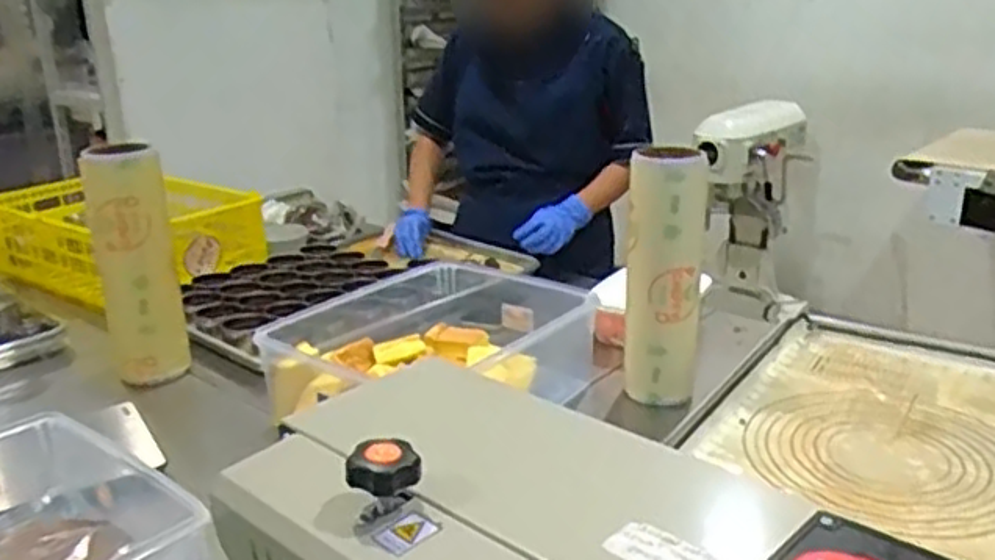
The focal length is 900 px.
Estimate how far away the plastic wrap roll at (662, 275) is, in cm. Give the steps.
Opposite edges: (671, 146), (657, 406)
Actual size ≈ 32.9 cm
Size in pixels = √((671 - 657)² + (406 - 146)²) = 260 px
Distance = focal length × actual size / size in pixels = 900 × 32.9 / 260 = 113.9 cm
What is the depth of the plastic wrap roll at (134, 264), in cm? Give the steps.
Opposite edges: (115, 143), (153, 386)
Actual size ≈ 33.0 cm
Size in pixels = √((153 - 115)² + (386 - 143)²) = 246 px
Distance = focal length × actual size / size in pixels = 900 × 33.0 / 246 = 120.7 cm
